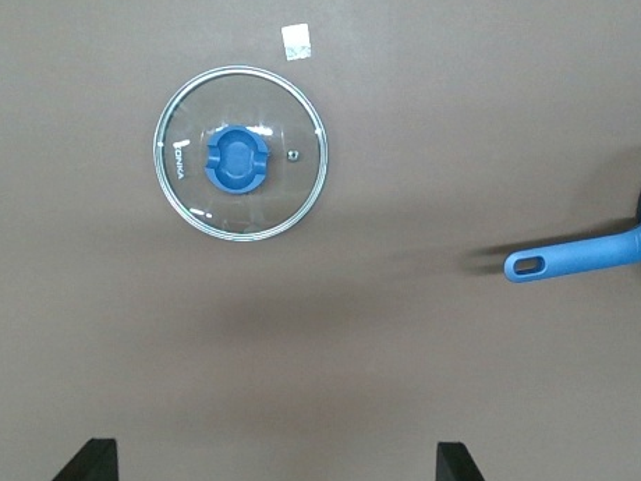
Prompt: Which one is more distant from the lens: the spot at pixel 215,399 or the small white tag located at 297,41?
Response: The spot at pixel 215,399, I'd say.

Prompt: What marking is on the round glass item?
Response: White lettering near its rim

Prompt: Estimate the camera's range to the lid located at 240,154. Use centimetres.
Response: Depth: 50 cm.

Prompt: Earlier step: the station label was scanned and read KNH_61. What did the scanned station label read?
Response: KNH_61

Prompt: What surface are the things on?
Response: They are on a plain, smooth grey-brown surface.

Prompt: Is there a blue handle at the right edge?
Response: Yes, a blue handle reaches in from the right edge.

